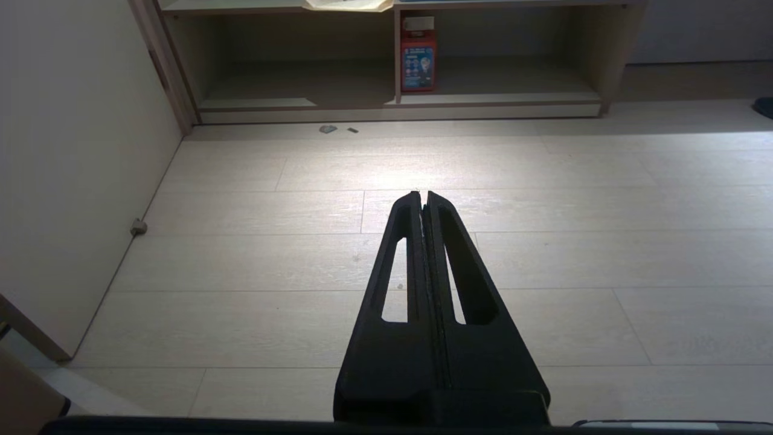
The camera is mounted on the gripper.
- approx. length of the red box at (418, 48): 22.0 cm
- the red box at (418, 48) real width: 13.1 cm
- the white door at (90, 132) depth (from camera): 97.0 cm
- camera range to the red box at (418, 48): 147.1 cm
